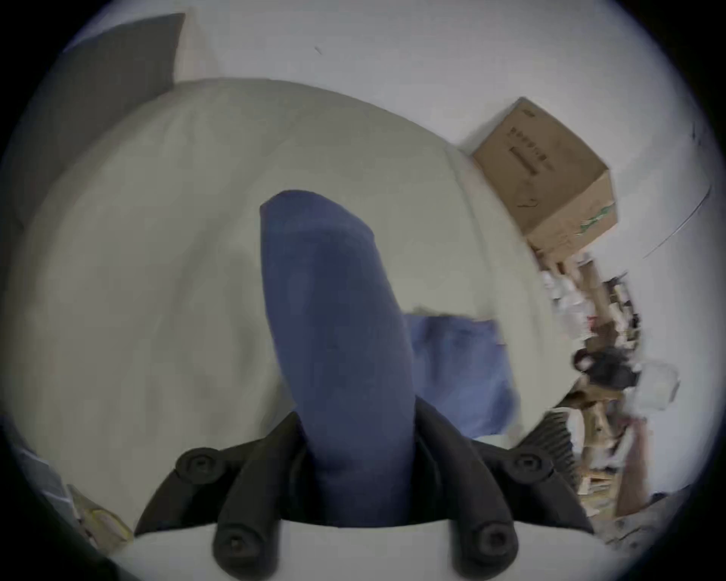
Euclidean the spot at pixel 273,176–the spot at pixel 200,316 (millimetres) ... 236
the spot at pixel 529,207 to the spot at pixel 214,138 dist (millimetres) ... 1046
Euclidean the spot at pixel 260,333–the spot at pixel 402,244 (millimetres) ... 245
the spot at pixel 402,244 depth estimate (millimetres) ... 335
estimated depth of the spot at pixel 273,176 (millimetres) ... 285
